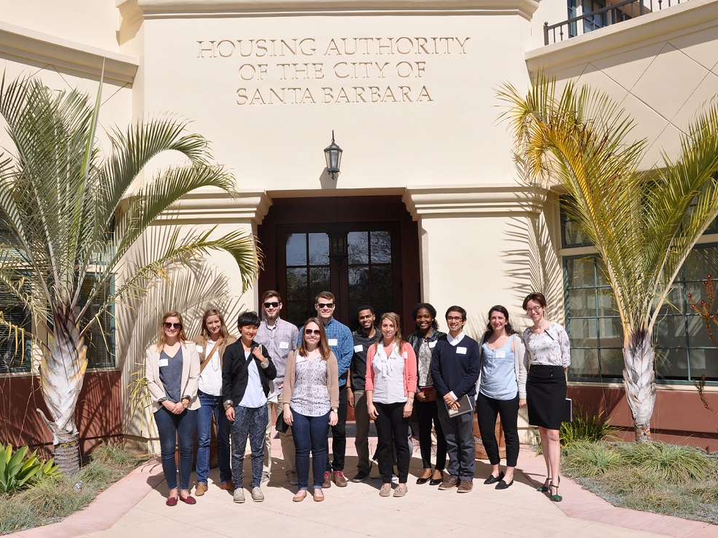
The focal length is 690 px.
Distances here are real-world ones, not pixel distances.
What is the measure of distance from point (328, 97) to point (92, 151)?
277 centimetres

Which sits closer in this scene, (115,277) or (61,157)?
(61,157)

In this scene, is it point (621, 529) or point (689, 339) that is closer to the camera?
point (621, 529)

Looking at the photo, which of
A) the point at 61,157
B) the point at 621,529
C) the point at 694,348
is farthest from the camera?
the point at 694,348

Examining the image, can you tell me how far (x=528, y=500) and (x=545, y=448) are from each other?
44cm

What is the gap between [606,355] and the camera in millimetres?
7998

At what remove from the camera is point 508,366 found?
238 inches

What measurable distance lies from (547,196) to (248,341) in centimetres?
436

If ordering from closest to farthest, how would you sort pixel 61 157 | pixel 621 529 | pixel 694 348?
pixel 621 529 < pixel 61 157 < pixel 694 348

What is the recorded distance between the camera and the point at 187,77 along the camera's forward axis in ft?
26.7

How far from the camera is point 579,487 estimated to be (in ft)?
20.0

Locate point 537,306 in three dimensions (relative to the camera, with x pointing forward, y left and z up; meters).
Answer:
(5.84, -1.50, -0.31)

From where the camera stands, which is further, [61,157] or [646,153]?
[646,153]

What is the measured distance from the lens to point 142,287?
800cm

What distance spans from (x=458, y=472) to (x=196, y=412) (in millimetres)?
2322

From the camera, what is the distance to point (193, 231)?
26.2 ft

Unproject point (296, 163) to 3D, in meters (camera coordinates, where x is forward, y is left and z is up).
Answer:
(8.15, 0.73, 1.24)

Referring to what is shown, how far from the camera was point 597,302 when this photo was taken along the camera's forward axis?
8099mm

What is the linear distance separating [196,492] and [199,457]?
0.30 metres

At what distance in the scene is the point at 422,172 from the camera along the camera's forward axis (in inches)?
322

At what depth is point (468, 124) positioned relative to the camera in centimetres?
819

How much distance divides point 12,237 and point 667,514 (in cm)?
687

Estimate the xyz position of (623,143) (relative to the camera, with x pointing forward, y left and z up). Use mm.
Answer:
(7580, -2875, 1370)
